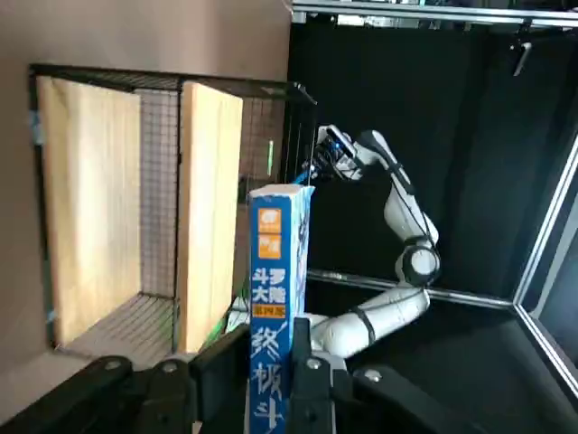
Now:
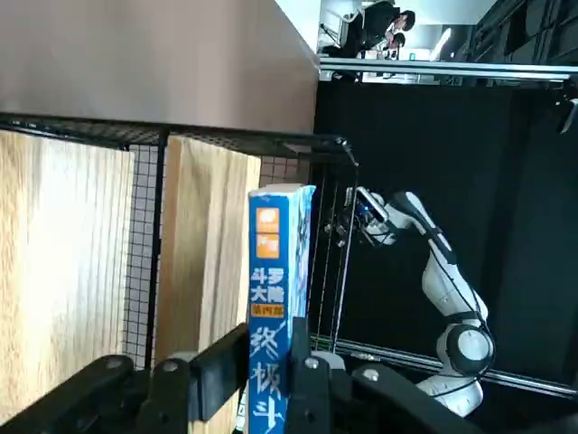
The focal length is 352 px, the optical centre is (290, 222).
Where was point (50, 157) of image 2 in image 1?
[85, 100]
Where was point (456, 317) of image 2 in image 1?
[411, 240]
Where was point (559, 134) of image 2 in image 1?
[513, 76]
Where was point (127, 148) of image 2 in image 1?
[133, 91]
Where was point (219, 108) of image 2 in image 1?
[201, 51]
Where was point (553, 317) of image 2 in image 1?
[497, 243]
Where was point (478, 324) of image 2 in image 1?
[428, 245]
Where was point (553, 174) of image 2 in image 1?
[506, 115]
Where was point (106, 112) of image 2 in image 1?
[116, 61]
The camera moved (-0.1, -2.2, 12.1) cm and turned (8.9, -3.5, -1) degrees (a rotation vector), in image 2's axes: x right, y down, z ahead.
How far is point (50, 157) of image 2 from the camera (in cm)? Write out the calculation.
Same point in image 1: (85, 100)
Lens distortion: small
Corrected for the turn = (85, 100) rotated by (-8.9, 3.5, 1) degrees = (122, 158)
Disparity in x = 122 - 50 = 72 px
Pixels from centre = 122 - 290 = -168 px
Depth = (focal length * move right - pixels from centre * move ahead) / disparity = (352 * (-0.1) - (-168) * 12.1) / 72 = (-35.2 - (-2032.8)) / 72 = 1997.6 / 72 = 27.7 cm
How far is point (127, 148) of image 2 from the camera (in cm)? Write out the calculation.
Same point in image 1: (133, 91)
Lens distortion: small
Corrected for the turn = (133, 91) rotated by (-8.9, 3.5, 1) degrees = (166, 150)
Disparity in x = 166 - 127 = 39 px
Pixels from centre = 166 - 290 = -124 px
Depth = (focal length * move right - pixels from centre * move ahead) / disparity = (352 * (-0.1) - (-124) * 12.1) / 39 = (-35.2 - (-1500.4)) / 39 = 1465.2 / 39 = 37.6 cm
